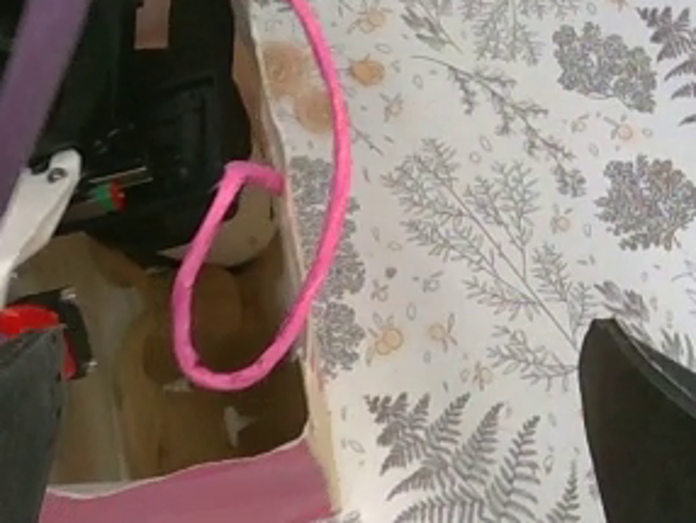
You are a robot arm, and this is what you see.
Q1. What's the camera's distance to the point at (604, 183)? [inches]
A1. 21.6 in

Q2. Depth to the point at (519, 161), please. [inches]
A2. 21.8 in

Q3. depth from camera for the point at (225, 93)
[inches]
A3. 11.8 in

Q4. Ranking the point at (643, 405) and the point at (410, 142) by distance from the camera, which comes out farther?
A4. The point at (410, 142)

